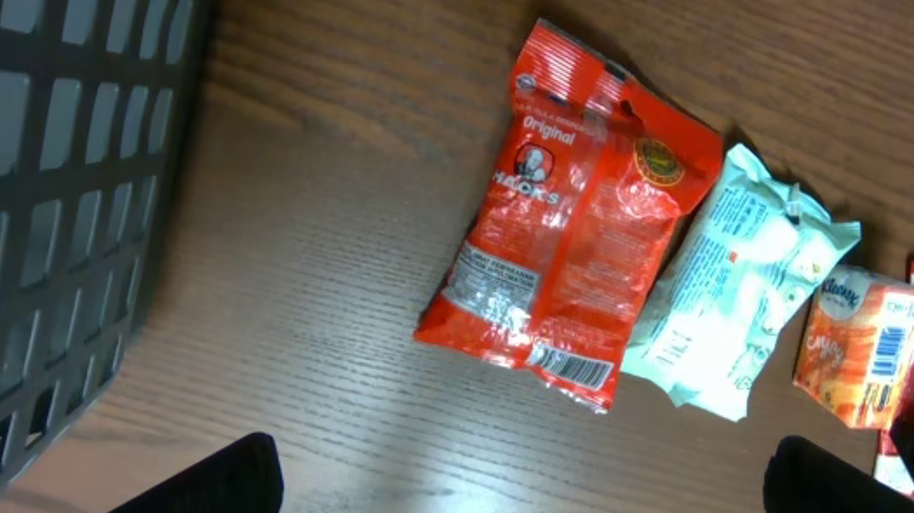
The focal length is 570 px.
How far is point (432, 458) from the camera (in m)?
0.321
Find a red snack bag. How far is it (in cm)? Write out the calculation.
Pixel: (610, 160)
Endpoints: (520, 368), (632, 78)
Apparent span = √((632 - 520)² + (368 - 78)²) = 311 px
Physical span ≈ 15.1 cm
Distance from the camera = focal length · physical span / apparent span = 570 · 15.1 / 311 = 27.7 cm
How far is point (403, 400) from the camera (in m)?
0.312
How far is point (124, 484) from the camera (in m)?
0.310
